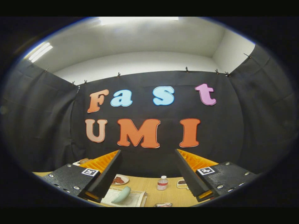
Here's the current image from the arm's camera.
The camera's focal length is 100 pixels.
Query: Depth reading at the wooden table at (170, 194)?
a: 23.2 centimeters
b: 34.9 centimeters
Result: b: 34.9 centimeters
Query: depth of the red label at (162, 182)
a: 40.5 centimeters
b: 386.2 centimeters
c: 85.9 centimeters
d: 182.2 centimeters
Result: a: 40.5 centimeters
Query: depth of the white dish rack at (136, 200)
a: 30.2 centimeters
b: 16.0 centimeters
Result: a: 30.2 centimeters
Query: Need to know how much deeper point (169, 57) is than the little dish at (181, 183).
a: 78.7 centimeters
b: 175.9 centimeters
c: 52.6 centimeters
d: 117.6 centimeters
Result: a: 78.7 centimeters
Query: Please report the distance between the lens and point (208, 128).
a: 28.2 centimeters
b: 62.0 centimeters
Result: b: 62.0 centimeters
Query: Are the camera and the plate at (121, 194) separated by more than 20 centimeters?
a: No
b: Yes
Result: b: Yes
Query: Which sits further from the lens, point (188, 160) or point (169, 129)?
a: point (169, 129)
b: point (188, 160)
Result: a: point (169, 129)
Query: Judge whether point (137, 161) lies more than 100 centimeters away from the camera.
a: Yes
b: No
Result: b: No
